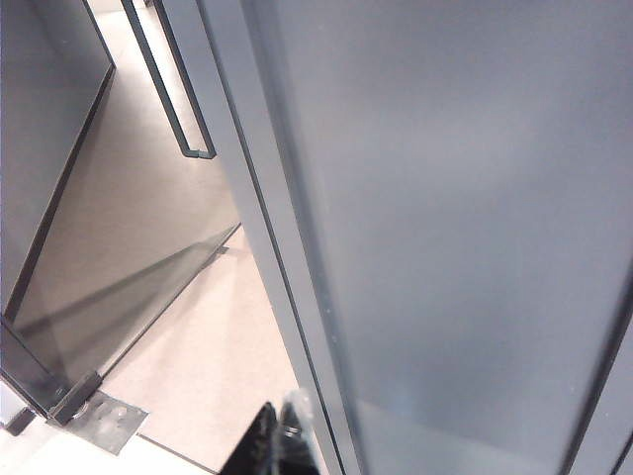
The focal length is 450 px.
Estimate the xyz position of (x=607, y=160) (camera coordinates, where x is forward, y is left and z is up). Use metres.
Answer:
(0.217, -0.137, 0.036)

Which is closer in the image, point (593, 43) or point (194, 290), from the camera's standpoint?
point (593, 43)

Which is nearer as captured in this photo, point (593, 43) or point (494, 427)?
point (593, 43)

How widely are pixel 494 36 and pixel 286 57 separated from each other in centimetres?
11.0

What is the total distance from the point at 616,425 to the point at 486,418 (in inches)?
4.00

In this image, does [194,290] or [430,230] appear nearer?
[430,230]

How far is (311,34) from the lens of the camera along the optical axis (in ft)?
0.78

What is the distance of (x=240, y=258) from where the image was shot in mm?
1785

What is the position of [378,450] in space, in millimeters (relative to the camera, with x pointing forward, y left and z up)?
(508, -63, -241)

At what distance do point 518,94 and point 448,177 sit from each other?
2.29 inches

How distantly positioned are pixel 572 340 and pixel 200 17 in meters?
0.30

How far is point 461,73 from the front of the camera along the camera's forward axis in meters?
0.22

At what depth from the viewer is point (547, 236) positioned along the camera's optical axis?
254mm

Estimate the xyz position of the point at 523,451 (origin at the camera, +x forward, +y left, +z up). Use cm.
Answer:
(39.8, -17.8, -19.0)

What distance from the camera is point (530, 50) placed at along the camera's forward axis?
0.665ft

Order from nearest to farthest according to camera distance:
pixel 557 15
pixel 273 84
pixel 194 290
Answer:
pixel 557 15 < pixel 273 84 < pixel 194 290

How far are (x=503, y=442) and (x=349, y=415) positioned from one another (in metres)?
0.15

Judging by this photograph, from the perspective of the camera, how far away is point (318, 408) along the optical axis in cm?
47.7

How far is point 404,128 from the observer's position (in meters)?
0.25

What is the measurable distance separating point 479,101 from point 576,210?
0.257ft

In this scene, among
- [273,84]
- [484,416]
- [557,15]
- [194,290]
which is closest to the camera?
[557,15]

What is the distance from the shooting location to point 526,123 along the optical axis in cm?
22.2

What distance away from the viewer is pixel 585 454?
35.1 centimetres
